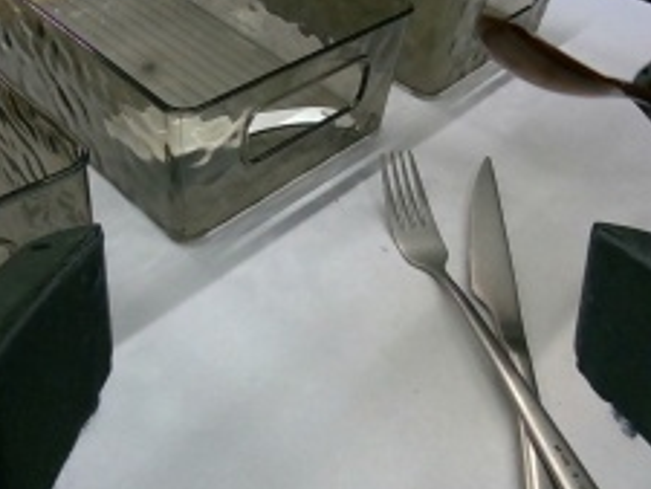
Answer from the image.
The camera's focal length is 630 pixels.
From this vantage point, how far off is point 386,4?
0.321 m
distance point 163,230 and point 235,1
0.191 m
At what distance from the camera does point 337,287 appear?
0.285 m
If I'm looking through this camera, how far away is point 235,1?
0.404 m
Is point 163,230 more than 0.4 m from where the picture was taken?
No
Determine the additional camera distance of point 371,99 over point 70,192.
0.124 m
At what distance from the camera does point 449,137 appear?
0.373 m
